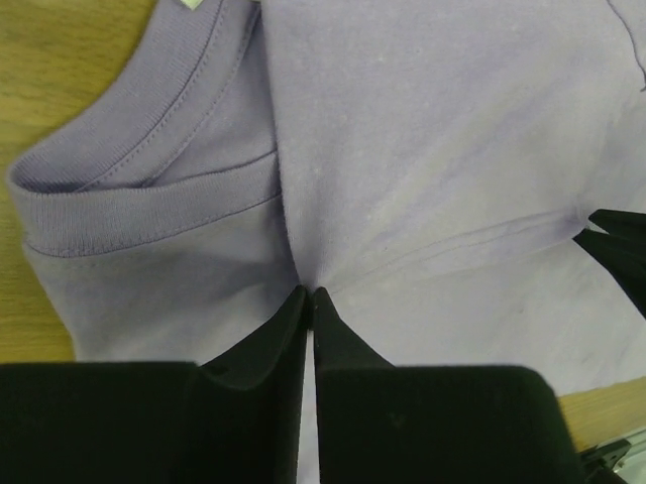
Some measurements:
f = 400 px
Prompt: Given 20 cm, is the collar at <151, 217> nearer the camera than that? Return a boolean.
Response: true

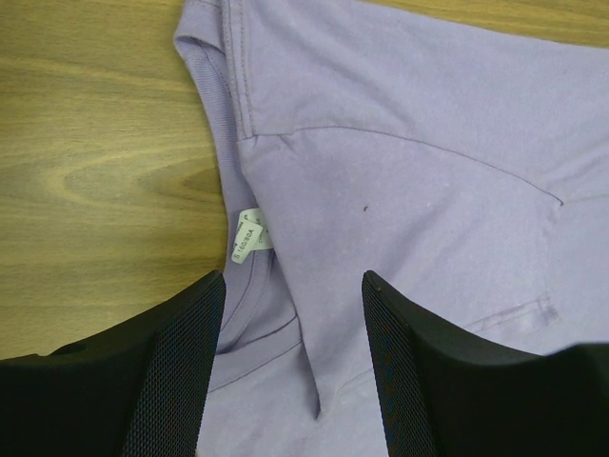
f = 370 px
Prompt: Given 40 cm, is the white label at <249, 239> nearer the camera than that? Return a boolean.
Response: true

